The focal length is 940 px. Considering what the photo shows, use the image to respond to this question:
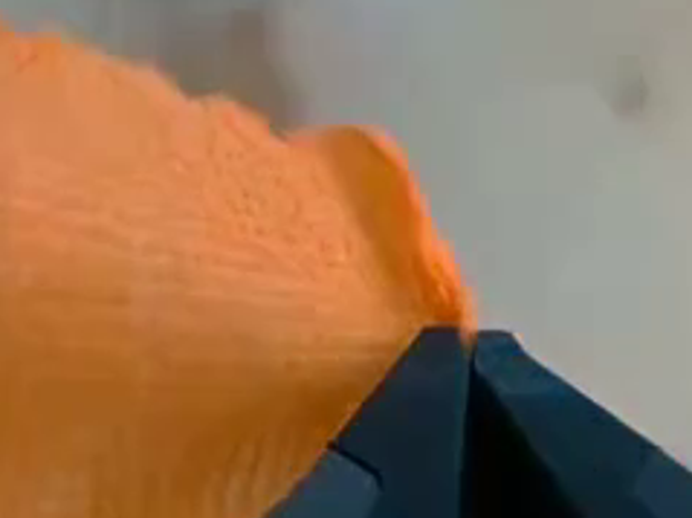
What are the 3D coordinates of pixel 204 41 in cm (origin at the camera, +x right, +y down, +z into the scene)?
(-3.9, -6.1, 26.2)

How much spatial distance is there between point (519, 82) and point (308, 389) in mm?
136

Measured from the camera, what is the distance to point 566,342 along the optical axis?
21.7 centimetres

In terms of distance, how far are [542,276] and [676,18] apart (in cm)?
8.4

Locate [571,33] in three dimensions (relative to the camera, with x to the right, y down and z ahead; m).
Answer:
(0.061, -0.061, 0.249)

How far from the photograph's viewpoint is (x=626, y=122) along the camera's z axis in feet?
0.777

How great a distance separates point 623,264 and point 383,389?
0.147 metres

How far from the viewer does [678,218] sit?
0.741ft

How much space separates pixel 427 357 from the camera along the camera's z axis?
98 millimetres

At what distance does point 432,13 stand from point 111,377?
0.512 ft

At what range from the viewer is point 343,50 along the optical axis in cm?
25.5

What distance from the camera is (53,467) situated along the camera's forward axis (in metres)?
0.140

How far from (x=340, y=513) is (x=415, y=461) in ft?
0.033

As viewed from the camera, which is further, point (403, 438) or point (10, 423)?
point (10, 423)

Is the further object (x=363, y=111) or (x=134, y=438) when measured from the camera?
(x=363, y=111)

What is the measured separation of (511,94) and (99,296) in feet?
0.460

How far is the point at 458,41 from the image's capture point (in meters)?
0.252

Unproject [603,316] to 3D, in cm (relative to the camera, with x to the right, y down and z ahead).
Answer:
(6.0, 1.3, 21.9)

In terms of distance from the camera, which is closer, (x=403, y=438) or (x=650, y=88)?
(x=403, y=438)

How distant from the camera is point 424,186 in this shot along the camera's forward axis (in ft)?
0.778

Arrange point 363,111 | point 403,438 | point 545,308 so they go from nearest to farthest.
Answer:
point 403,438 < point 545,308 < point 363,111

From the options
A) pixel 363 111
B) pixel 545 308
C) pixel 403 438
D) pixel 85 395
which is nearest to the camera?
pixel 403 438

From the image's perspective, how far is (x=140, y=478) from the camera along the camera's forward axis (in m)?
0.140
